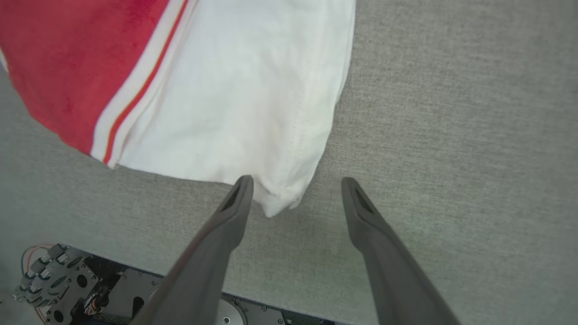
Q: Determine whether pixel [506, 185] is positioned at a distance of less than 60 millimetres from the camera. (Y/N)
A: N
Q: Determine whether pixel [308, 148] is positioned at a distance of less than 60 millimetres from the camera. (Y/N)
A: N
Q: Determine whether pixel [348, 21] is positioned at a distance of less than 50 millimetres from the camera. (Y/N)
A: N
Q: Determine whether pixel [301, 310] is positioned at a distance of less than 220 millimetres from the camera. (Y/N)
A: Y
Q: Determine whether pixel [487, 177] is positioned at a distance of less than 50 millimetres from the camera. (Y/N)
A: N
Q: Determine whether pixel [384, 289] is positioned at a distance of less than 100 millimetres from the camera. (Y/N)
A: Y
